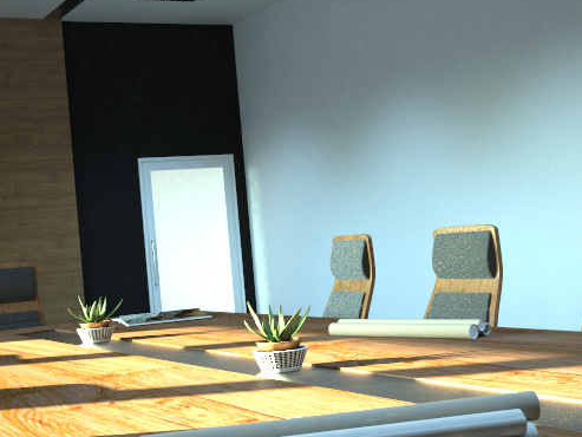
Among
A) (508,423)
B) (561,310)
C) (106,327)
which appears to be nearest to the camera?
(508,423)

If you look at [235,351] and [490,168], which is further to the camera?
[490,168]

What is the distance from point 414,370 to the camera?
2.50 meters

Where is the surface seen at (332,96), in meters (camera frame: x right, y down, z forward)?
(0.42, -1.24, 10.65)

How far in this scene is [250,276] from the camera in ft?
40.8

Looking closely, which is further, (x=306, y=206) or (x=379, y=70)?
(x=306, y=206)

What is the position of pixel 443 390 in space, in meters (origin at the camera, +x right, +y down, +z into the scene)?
(0.32, 0.36, 2.19)

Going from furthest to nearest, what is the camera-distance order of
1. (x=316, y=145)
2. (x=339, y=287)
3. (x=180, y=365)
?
(x=316, y=145)
(x=339, y=287)
(x=180, y=365)

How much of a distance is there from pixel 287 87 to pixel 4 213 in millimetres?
3321

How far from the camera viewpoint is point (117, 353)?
3499mm

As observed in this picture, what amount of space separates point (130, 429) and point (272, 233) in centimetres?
999

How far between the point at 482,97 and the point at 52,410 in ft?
22.2

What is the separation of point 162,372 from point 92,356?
693mm

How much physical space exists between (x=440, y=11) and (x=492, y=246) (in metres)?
5.39

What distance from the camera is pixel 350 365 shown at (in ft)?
8.82

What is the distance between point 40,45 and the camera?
37.0 feet

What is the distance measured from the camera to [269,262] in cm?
1210

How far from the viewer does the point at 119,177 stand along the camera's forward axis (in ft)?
38.5

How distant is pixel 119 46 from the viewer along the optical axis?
38.8ft

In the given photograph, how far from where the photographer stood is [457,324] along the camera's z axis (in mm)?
3098

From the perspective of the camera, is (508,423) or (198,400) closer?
(508,423)

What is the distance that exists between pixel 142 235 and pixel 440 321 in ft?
29.2

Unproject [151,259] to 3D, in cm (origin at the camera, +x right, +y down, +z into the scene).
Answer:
(-158, 46, 1186)
